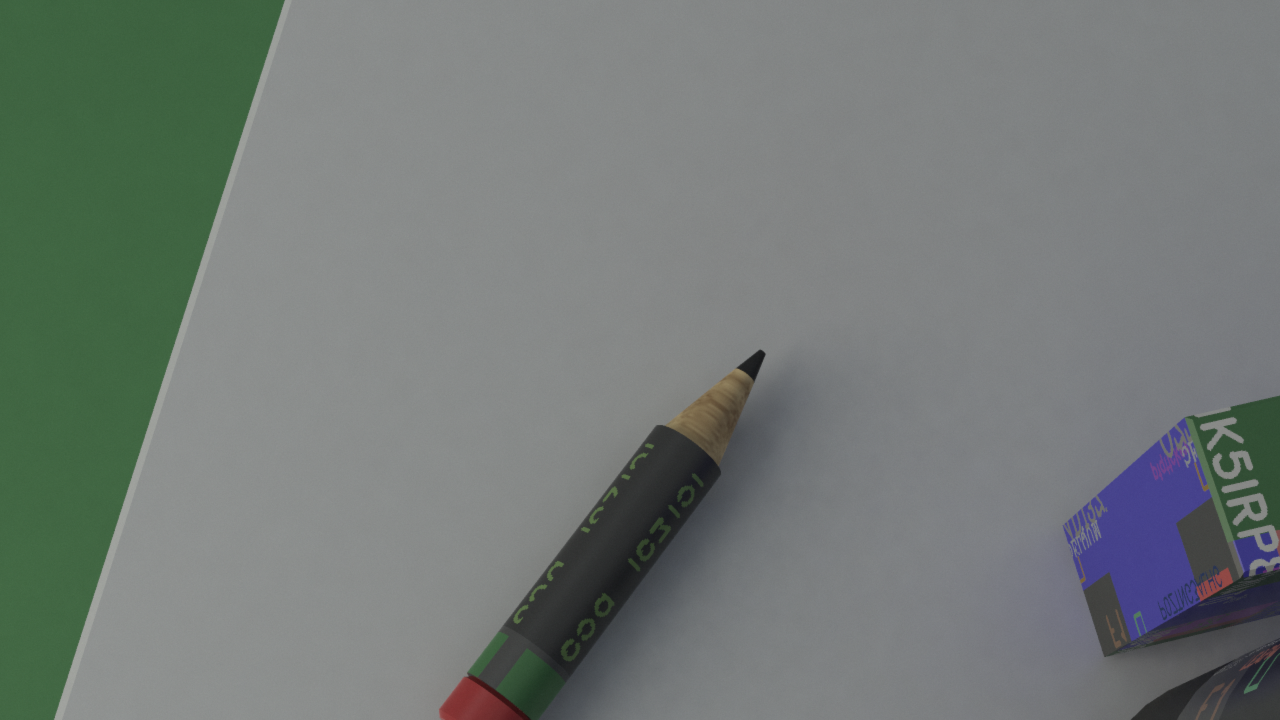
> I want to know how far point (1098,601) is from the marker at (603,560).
4 in.
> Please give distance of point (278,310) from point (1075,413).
6 in.
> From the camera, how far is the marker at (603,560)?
14 in.
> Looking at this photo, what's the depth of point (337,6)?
16 in.
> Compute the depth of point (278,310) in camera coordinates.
15 in.
